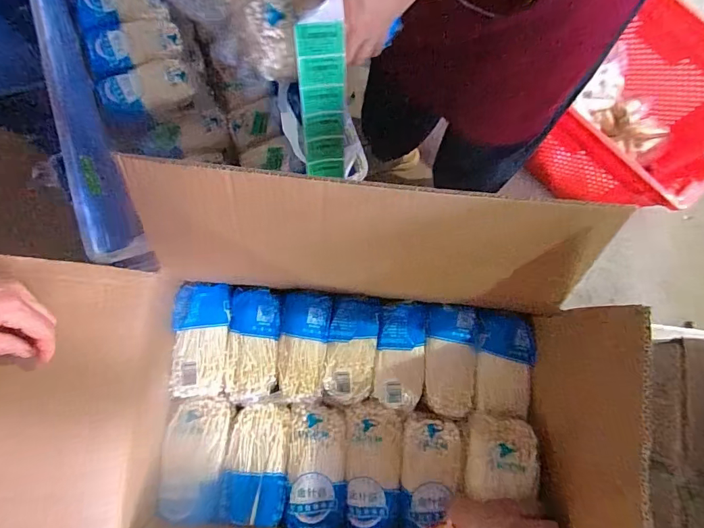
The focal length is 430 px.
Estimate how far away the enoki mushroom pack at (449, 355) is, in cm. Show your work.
Edge pixels: (452, 305), (449, 419)
Real span: about 15.9 cm
Span in pixels = sqrt((452 - 449)^2 + (419 - 305)^2) = 114 px
Depth = focal length * real span / span in pixels = 430 * 15.9 / 114 = 60.0 cm
